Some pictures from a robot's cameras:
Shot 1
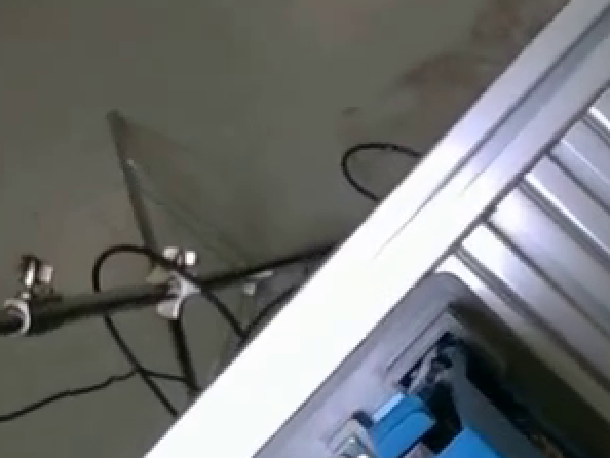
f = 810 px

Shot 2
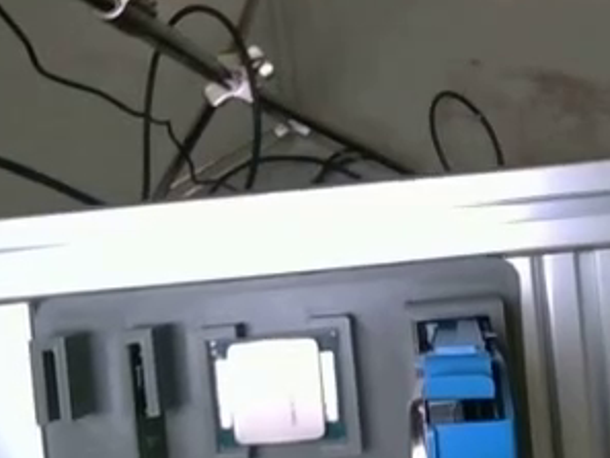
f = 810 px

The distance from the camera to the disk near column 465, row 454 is eighteen centimetres.
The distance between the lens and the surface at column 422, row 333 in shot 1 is thirty-three centimetres.
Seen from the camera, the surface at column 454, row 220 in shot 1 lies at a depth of thirty-five centimetres.
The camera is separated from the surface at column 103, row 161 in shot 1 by one hundred twenty-nine centimetres.
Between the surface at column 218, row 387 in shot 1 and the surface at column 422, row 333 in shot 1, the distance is ten centimetres.
